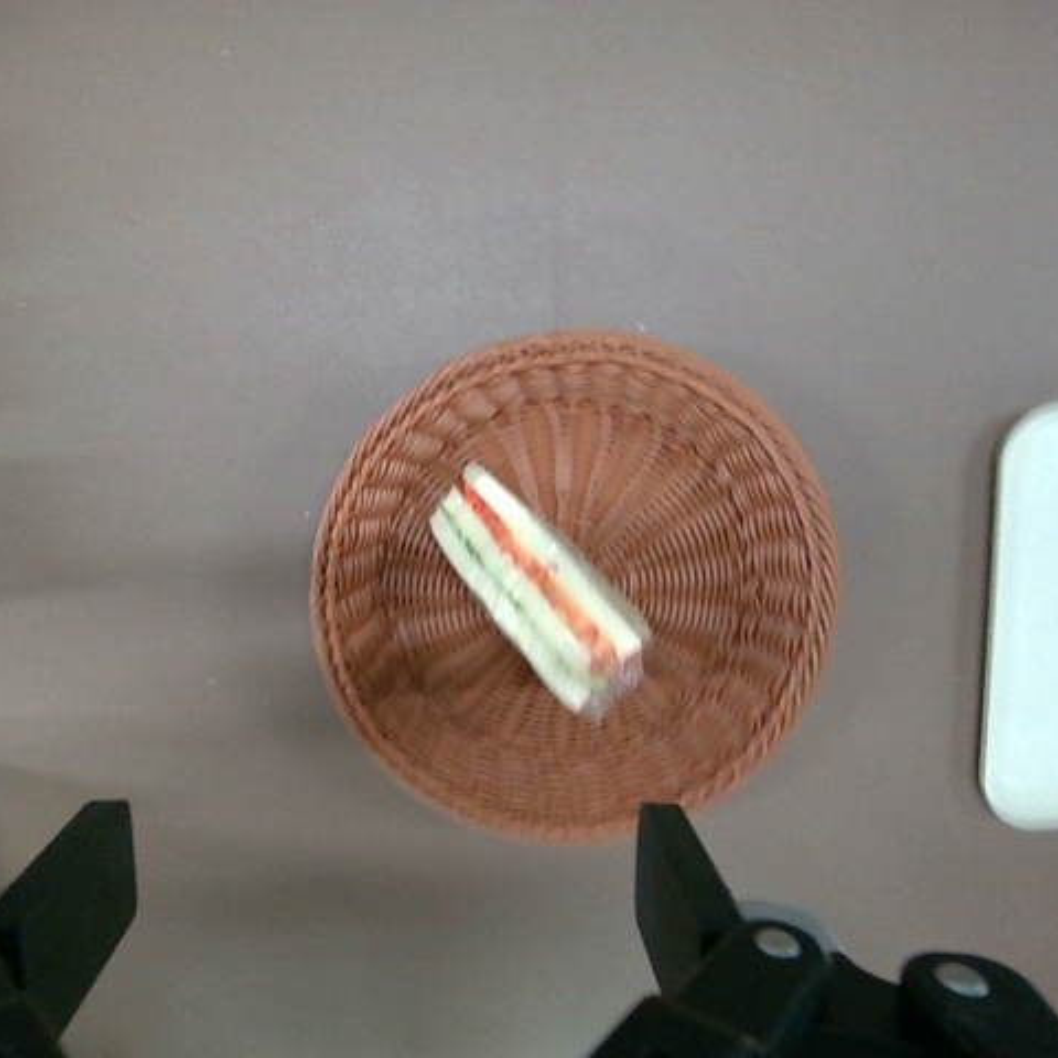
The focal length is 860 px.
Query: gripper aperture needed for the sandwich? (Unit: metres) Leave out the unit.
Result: 0.054
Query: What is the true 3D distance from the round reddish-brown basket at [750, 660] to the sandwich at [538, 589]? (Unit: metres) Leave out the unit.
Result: 0.160
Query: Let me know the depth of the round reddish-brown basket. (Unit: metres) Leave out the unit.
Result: 0.508
